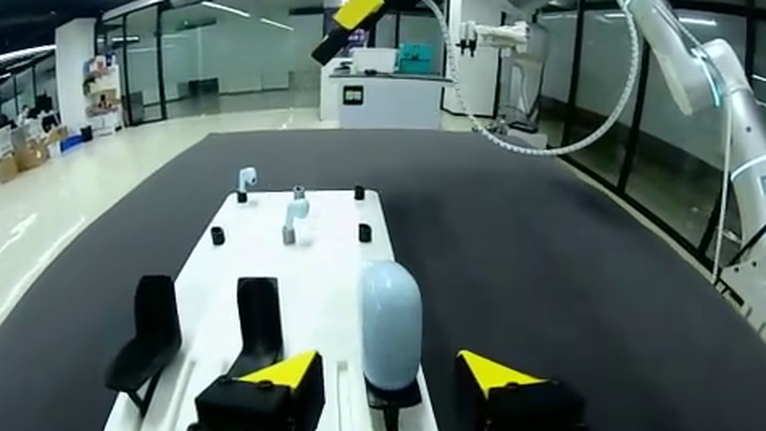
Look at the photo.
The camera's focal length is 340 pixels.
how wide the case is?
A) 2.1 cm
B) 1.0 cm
A)
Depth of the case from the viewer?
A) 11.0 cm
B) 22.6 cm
A)
